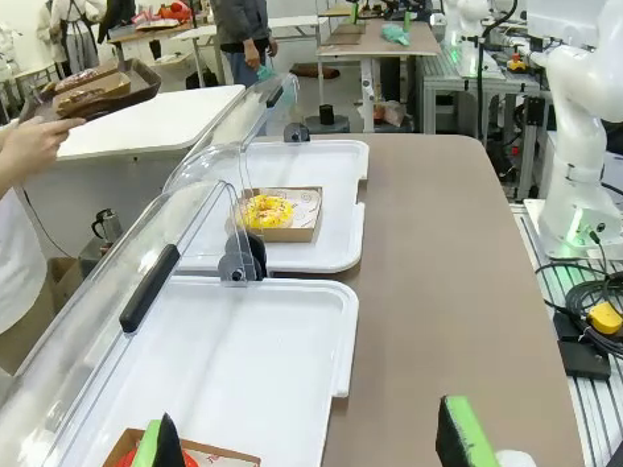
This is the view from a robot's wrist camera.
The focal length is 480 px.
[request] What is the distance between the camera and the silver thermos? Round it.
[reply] Close to 172 centimeters.
